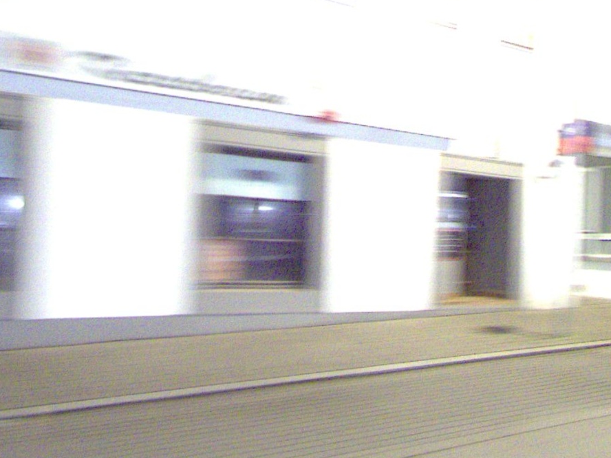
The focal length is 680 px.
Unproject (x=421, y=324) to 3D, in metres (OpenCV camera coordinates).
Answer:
(1.56, 1.26, 9.41)

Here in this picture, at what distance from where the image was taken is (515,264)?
1176 centimetres

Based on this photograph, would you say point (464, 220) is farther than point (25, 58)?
Yes

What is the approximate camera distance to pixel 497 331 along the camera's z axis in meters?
9.28

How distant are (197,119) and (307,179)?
189 cm

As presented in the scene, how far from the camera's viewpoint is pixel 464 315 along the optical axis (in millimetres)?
10289

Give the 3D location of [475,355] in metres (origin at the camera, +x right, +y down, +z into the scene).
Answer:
(1.95, 1.39, 7.99)

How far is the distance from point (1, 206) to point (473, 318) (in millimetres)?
6635

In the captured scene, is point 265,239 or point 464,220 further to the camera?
point 464,220

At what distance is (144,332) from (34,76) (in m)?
3.08

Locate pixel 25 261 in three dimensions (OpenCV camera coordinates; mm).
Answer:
(-3081, 342, 7227)

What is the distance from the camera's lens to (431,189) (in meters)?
10.6

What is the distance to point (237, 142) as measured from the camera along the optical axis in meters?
8.71

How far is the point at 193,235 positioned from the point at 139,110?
161cm

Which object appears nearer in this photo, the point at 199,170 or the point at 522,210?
the point at 199,170

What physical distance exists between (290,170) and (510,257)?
4450 mm

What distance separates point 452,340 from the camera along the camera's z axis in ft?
28.0

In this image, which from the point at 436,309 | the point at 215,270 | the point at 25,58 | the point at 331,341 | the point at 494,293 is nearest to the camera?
the point at 25,58

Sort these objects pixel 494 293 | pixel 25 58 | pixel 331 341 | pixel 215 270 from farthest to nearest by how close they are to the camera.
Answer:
pixel 494 293 > pixel 215 270 > pixel 331 341 > pixel 25 58

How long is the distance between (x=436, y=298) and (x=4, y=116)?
6764mm

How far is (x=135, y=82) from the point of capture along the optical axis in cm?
778

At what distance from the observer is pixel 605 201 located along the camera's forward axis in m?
14.4

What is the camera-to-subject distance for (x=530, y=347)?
8593 mm
